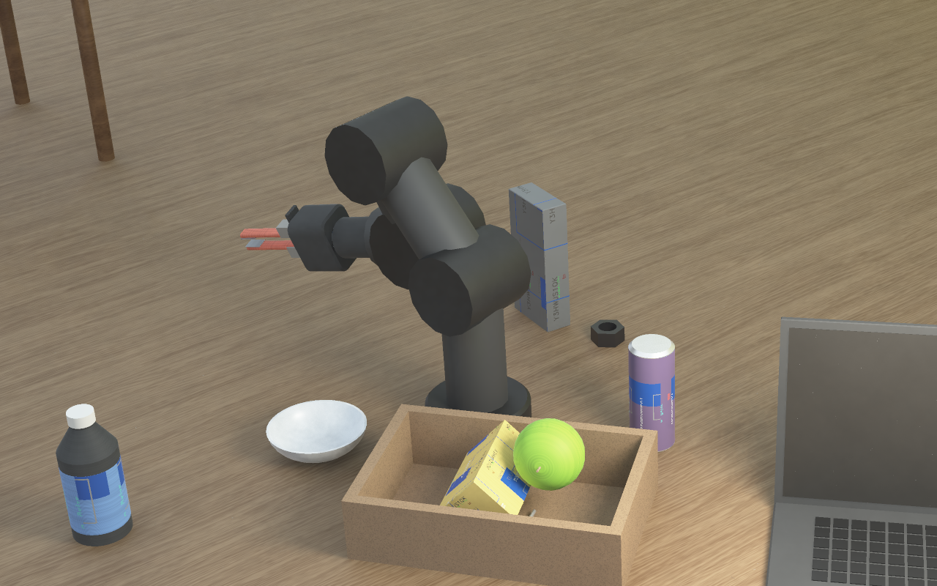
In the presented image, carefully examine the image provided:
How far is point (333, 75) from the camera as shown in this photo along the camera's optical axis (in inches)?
123.62

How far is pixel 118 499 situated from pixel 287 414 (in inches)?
10.22

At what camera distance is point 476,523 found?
1.693 m

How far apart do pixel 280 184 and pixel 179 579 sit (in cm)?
105.1

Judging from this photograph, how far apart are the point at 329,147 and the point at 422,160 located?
0.355ft

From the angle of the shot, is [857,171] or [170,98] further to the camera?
[170,98]

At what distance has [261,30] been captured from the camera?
341.6cm

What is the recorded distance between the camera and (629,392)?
6.215 ft

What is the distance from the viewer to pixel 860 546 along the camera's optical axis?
1710 mm

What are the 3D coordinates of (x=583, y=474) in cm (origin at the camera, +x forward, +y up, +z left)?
(185.5, -20.5, -13.0)

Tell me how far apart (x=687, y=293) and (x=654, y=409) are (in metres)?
0.414

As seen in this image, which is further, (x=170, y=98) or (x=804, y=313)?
(x=170, y=98)

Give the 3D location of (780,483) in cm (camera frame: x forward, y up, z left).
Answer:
(178.1, -20.6, -33.9)

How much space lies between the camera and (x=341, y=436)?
1.978 meters

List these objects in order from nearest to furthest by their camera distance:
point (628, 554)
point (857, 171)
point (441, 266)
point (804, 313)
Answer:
point (628, 554) < point (441, 266) < point (804, 313) < point (857, 171)

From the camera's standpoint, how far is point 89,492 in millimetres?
1780

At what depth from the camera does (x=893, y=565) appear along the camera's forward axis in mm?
1680
